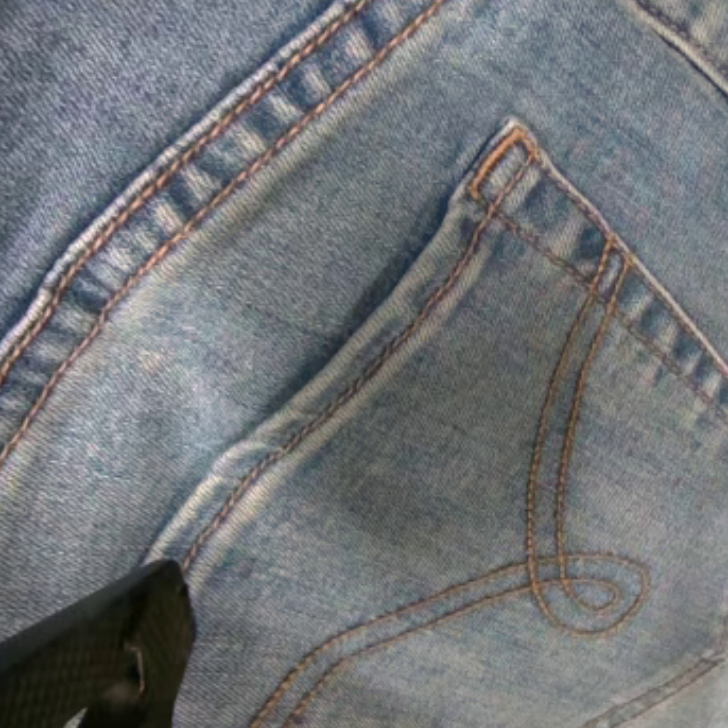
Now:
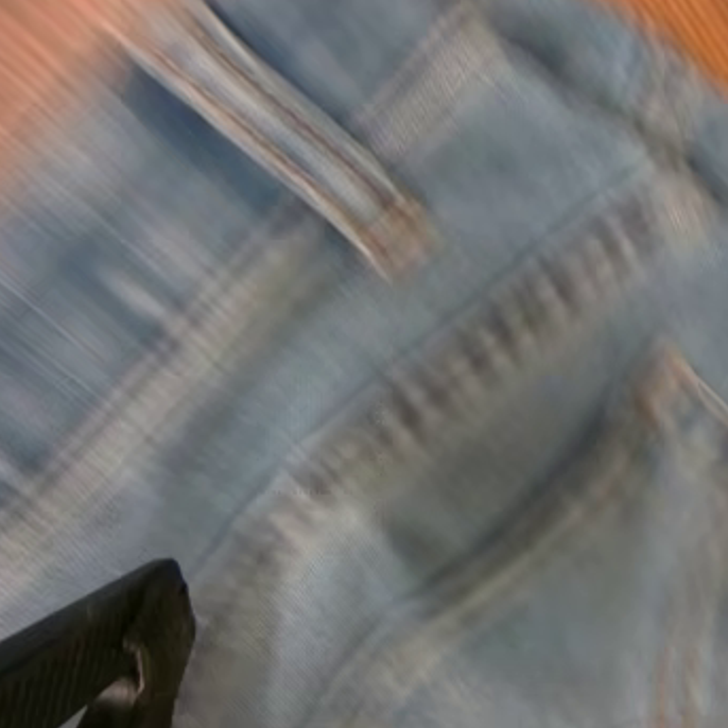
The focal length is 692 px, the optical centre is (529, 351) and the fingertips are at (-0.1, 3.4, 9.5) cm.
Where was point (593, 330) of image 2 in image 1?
[424, 105]
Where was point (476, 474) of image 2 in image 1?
[292, 288]
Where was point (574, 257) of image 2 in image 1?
[391, 8]
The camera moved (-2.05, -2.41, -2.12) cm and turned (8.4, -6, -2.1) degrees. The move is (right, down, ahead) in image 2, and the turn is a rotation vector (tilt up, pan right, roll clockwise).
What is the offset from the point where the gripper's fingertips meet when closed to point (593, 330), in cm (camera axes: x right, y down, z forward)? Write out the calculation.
Same point in image 1: (424, 105)
Lens distortion: small
With the camera's turn undone = (424, 105) rotated by (-8.4, 6, 2.1) degrees = (507, 214)
Disparity in y = 214 - 330 = -116 px
Pixels from centre = 214 - 351 = -137 px
Depth = (focal length * move down - pixels from centre * move ahead) / disparity = (692 * (-2.41) - (-137) * (-2.12)) / (-116) = (-1667.72 - 290.44) / (-116) = -1958.16 / (-116) = 16.9 cm
Right of the camera = (x - centre x) * depth / focal length = (593 - 529) * 16.9 / 692 = 1.6 cm
Down from the camera = (y - centre y) * depth / focal length = (330 - 351) * 16.9 / 692 = -0.5 cm
Offset = (right, down, depth) - fingertips = (1.6, -0.5, 16.9) - (-0.1, 3.4, 9.5) = (1.7, -3.9, 7.4) cm
Between the fingers? no
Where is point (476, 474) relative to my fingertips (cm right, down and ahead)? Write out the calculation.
Same point in image 1: (292, 288)
Lens distortion: small
With the camera's turn undone = (292, 288) rotated by (-8.4, 6, 2.1) degrees = (372, 383)
Disparity in x = 372 - 476 = -104 px
Pixels from centre = 372 - 529 = -157 px
Depth = (focal length * move right - pixels from centre * move ahead) / disparity = (692 * (-2.05) - (-157) * (-2.12)) / (-104) = (-1418.6 - 332.84) / (-104) = -1751.44 / (-104) = 16.8 cm
Right of the camera = (x - centre x) * depth / focal length = (476 - 529) * 16.8 / 692 = -1.3 cm
Down from the camera = (y - centre y) * depth / focal length = (474 - 351) * 16.8 / 692 = 3.0 cm
Offset = (right, down, depth) - fingertips = (-1.3, 3.0, 16.8) - (-0.1, 3.4, 9.5) = (-1.2, -0.4, 7.3) cm
Between the fingers? no
